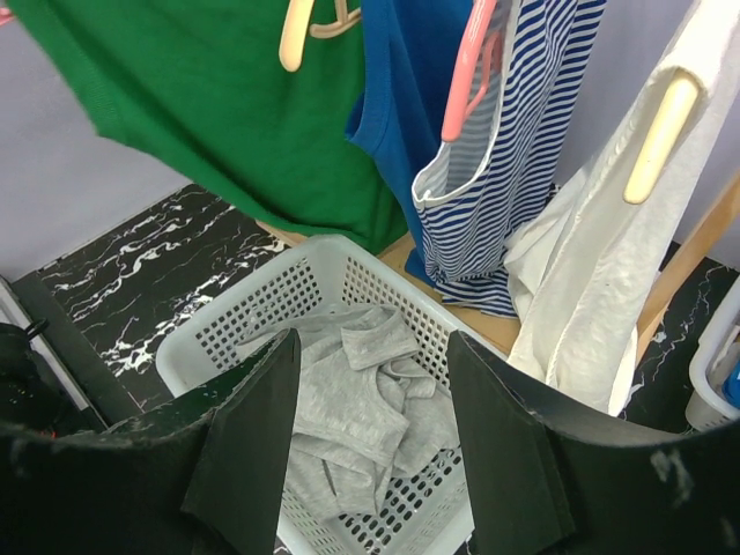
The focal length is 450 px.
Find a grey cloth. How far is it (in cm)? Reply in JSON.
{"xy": [374, 415], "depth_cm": 45.8}
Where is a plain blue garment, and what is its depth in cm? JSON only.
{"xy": [412, 35], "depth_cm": 38.7}
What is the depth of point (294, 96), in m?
0.396
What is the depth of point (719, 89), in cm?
20.3
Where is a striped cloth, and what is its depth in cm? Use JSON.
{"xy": [456, 197], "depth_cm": 33.2}
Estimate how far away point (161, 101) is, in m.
0.353
